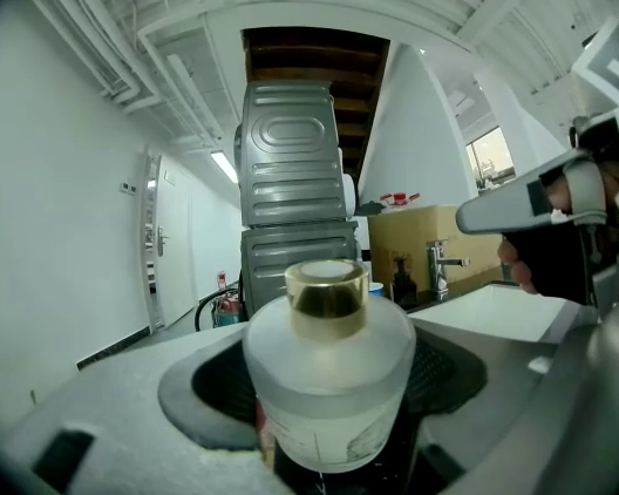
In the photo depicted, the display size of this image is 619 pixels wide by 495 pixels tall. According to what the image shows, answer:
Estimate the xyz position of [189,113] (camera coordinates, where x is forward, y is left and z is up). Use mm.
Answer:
(1366, 1283, 1373)

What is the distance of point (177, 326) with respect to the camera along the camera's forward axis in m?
1.679

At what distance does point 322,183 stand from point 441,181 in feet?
3.004

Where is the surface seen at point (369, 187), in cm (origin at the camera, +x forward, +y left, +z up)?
(221.0, -81.0, 81.3)

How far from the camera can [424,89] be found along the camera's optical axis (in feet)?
2.910

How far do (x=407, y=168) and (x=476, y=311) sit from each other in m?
1.353

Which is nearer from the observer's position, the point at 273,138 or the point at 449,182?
the point at 273,138

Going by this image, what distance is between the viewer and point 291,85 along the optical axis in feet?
2.441

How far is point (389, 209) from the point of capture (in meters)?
0.858

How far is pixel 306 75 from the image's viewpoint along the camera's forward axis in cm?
115.9

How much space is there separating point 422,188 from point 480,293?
1.059 metres

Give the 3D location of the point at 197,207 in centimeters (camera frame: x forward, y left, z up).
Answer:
(260.8, 184.2, 64.1)

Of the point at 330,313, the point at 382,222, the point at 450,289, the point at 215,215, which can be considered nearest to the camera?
the point at 330,313

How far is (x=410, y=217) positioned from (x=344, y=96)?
62.71 inches

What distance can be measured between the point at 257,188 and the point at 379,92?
5.266 feet

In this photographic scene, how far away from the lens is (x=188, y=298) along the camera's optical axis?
84.71 inches

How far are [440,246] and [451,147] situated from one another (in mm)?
893

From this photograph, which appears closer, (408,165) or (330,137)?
(330,137)

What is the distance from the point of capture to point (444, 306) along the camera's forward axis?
43.5 centimetres

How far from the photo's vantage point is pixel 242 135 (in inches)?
28.75

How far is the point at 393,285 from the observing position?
0.455 m

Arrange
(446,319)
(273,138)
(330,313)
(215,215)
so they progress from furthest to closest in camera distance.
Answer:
(215,215) → (273,138) → (446,319) → (330,313)

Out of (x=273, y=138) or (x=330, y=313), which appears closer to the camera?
(x=330, y=313)
